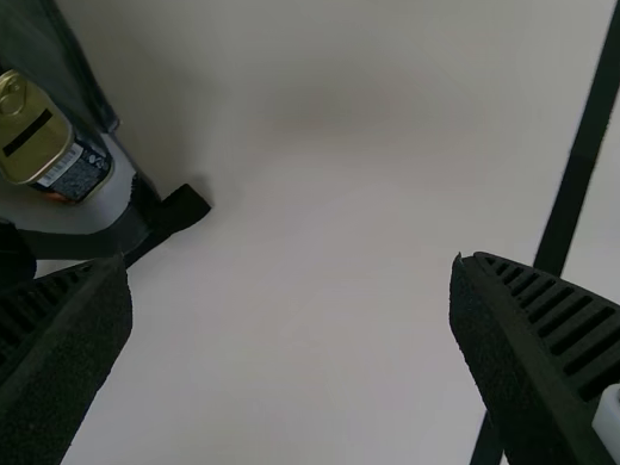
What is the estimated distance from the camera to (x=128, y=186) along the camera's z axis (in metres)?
0.364

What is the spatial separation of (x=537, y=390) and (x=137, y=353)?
322 mm

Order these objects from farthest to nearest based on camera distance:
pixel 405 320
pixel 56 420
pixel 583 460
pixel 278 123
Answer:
pixel 278 123 → pixel 405 320 → pixel 56 420 → pixel 583 460

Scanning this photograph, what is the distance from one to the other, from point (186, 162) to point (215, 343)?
0.140 metres

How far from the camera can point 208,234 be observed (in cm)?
35.1

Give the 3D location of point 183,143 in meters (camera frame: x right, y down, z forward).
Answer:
(-0.099, -0.069, 0.370)

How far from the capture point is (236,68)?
37.5 cm

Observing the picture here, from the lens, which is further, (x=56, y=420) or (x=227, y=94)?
(x=227, y=94)

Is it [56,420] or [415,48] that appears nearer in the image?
[56,420]

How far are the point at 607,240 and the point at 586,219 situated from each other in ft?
0.062

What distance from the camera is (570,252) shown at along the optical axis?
0.309 meters

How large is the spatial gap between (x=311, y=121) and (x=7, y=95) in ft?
0.731

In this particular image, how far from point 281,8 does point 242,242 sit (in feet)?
0.631

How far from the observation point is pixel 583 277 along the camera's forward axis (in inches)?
11.99

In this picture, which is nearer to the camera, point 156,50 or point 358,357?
point 358,357

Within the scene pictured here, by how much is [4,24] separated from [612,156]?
0.367m

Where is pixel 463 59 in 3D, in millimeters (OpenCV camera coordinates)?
(115, -130, 347)

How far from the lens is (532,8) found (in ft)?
1.134

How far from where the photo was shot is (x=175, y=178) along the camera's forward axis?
14.35 inches

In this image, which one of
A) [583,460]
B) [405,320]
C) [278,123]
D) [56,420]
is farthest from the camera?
[278,123]

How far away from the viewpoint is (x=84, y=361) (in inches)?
3.62

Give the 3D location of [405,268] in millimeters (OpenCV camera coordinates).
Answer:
(67, 25, 324)

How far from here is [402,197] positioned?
0.334m
